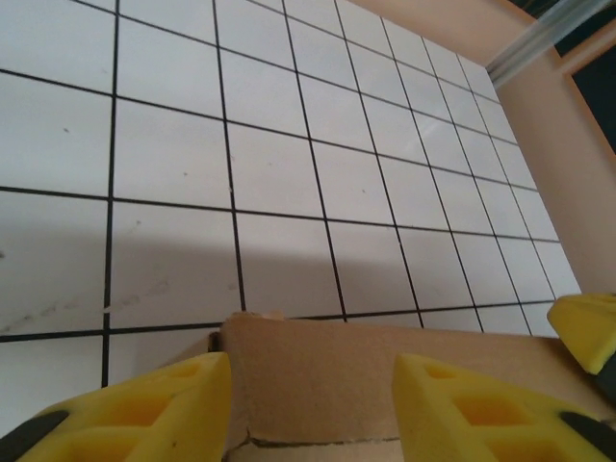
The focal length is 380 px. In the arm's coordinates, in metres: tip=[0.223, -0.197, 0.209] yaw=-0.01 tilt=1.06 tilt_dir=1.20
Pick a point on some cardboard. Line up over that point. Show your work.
Cardboard: pixel (313, 379)
Where the gripper would land: (265, 382)
Gap right in the image ≈ 0.018 m
Gap up in the image ≈ 0.002 m
Image right, in the arm's axes = (cos(yaw), sin(yaw)) = (cos(-0.01), sin(-0.01)) = (1.000, -0.010)
Image up, in the arm's axes = (-sin(yaw), cos(yaw)) = (0.010, 1.000)
Move = gap right × image right + gap up × image up = 0.018 × (1.000, -0.010) + 0.002 × (0.010, 1.000) = (0.018, 0.002) m
Target = tip + move = (0.223, -0.197) + (0.018, 0.002) = (0.241, -0.195) m
Distance to move = √(0.018² + 0.002²) = 0.018 m
Lined up to begin with (within 0.02 m)? 0.018 < 0.02, so yes
